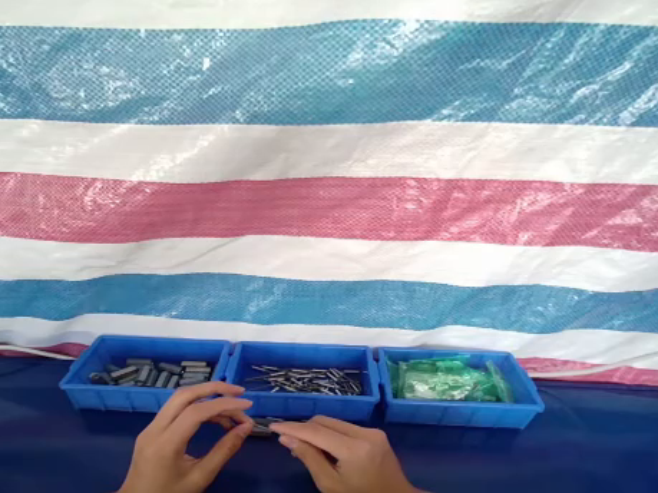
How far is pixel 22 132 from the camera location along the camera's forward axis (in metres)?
0.362

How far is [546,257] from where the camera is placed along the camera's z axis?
16.68 inches

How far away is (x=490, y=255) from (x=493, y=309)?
86 millimetres

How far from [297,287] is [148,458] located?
231mm

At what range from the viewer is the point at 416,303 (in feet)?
1.472

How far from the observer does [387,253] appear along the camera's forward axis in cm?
41.7

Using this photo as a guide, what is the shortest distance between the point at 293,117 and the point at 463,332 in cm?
32.6

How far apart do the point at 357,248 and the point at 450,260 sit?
0.290 feet

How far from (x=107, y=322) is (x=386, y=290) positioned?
0.986 feet

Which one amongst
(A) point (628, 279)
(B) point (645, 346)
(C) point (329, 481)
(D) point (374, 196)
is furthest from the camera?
(B) point (645, 346)

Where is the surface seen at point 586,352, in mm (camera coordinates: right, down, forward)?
(288, 157, 503)

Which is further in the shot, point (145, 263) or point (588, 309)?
point (588, 309)

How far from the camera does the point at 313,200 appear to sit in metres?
0.384

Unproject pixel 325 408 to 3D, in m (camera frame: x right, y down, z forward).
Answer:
(-0.003, 0.203, 0.401)

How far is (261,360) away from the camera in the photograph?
1.562 feet

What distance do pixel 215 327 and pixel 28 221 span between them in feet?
0.705

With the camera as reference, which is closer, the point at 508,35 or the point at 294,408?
the point at 508,35

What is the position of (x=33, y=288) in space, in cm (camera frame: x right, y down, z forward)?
(-29.0, 5.4, 41.9)

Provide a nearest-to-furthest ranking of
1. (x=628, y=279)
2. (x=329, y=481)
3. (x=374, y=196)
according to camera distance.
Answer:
1. (x=329, y=481)
2. (x=374, y=196)
3. (x=628, y=279)

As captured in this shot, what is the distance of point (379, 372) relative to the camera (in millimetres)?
427

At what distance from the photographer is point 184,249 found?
40.5 centimetres

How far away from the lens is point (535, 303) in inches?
17.82
